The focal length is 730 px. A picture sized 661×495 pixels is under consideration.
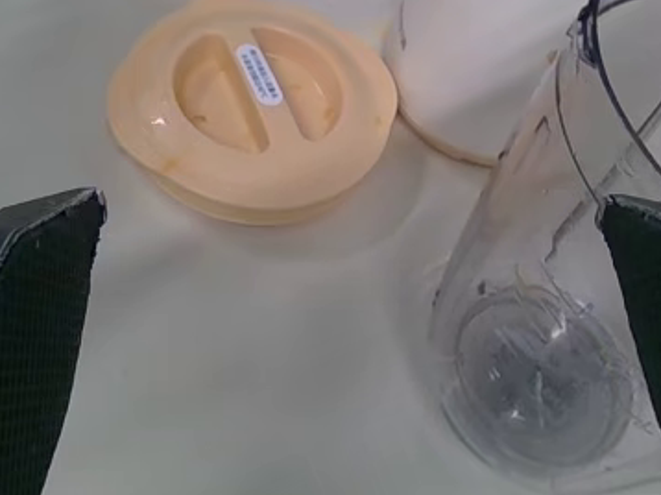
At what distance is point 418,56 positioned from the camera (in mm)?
349

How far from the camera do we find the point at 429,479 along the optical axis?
0.28 meters

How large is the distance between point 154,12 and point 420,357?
226 mm

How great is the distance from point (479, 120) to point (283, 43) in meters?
0.10

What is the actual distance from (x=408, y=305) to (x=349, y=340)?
3.3 centimetres

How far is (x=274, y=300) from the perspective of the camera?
1.011 feet

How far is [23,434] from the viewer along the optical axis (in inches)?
2.89

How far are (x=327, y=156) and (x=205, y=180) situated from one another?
5.6cm

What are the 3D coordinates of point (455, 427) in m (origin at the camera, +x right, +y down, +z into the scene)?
(0.049, 0.070, 0.297)

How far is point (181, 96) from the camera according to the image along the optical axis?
1.080 ft

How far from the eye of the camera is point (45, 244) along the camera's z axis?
7.8 cm

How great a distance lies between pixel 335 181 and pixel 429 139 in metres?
0.07

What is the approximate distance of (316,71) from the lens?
0.36 m

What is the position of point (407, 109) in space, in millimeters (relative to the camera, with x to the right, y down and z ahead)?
(39, -70, 364)

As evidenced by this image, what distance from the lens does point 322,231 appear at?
33.1cm

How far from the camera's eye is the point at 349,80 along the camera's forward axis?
352 mm

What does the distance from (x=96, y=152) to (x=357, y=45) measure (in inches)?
5.53

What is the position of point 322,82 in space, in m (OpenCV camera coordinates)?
(-0.004, -0.082, 0.357)

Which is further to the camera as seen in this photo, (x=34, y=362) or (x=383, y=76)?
(x=383, y=76)
